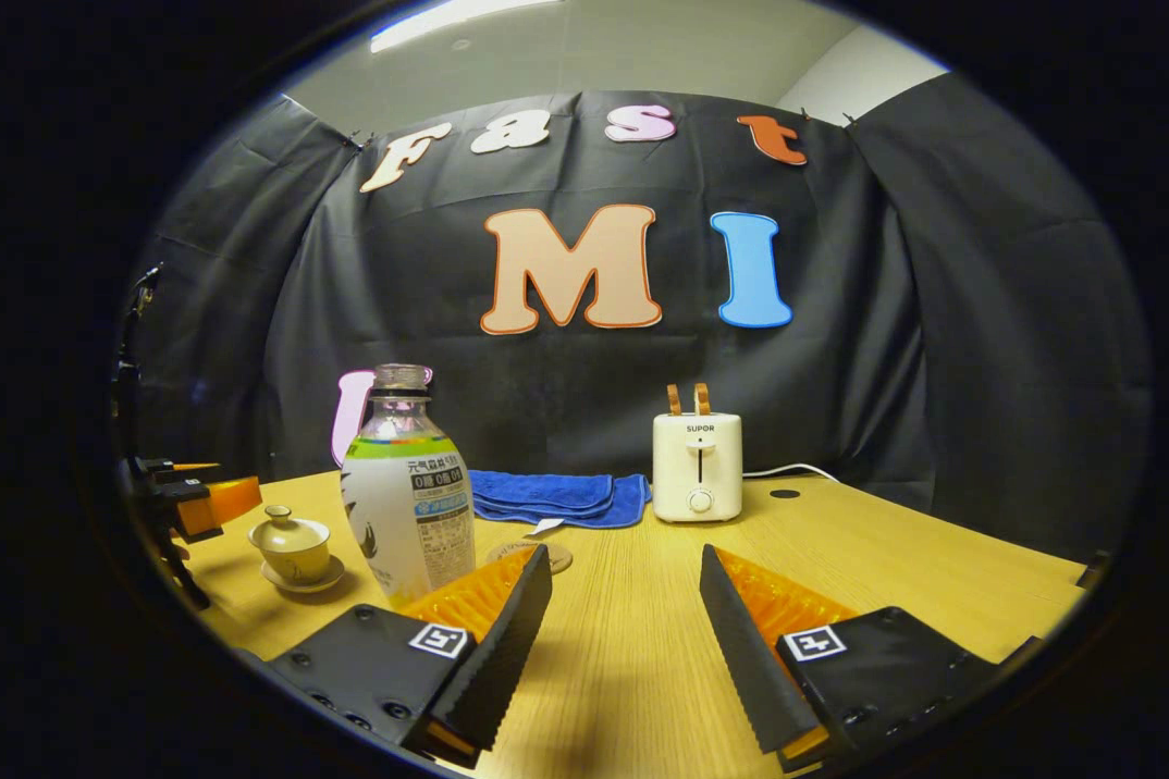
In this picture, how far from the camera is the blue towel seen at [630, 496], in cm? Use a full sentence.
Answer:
In camera coordinates, the blue towel seen at [630, 496] has a depth of 59.0 centimetres.
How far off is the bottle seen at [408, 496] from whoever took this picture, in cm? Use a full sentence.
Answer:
The range from the camera to the bottle seen at [408, 496] is 11.5 centimetres.
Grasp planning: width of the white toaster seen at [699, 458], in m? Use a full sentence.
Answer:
The white toaster seen at [699, 458] is roughly 0.123 metres across.
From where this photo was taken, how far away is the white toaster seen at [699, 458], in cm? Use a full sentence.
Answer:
Seen from the camera, the white toaster seen at [699, 458] lies at a depth of 45.9 centimetres.
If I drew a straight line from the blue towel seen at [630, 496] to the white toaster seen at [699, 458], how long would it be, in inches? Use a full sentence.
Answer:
Measured in 3D, the distance from the blue towel seen at [630, 496] to the white toaster seen at [699, 458] is 7.6 inches.
